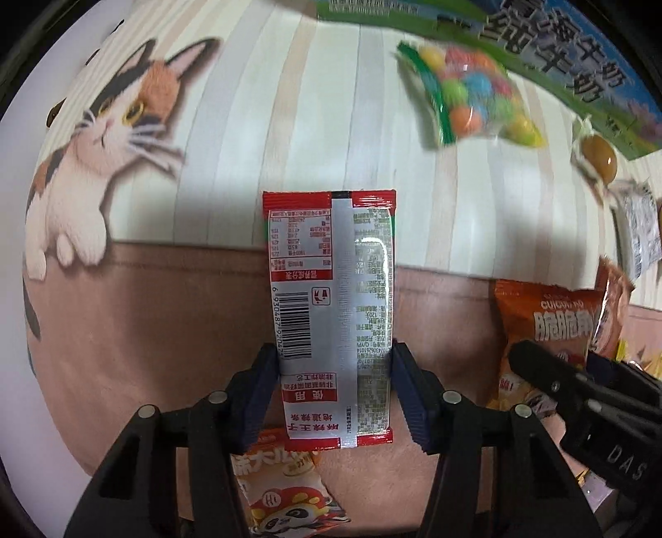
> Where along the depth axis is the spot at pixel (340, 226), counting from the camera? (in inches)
4
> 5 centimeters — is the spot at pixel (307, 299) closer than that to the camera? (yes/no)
no
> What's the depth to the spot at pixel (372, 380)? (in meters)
0.11
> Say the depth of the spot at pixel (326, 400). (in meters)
0.10
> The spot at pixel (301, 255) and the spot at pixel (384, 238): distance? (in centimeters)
3
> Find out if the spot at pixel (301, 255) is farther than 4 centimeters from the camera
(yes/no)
yes
